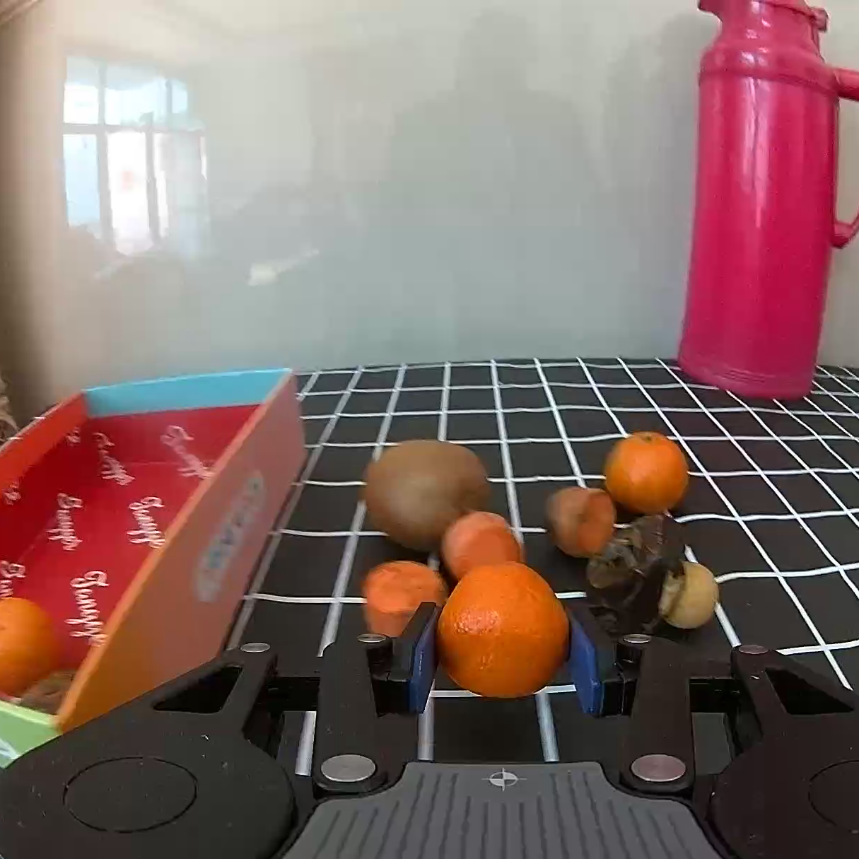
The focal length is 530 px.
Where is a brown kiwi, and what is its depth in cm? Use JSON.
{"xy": [425, 492], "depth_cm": 21.0}
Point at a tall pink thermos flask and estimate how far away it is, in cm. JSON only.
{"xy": [780, 206], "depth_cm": 33.0}
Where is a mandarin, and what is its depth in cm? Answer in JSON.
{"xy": [502, 629], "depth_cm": 12.0}
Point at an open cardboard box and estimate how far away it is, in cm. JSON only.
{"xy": [172, 565], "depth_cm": 14.3}
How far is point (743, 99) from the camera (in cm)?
29.7
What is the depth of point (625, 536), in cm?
18.3
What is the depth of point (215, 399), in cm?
28.1
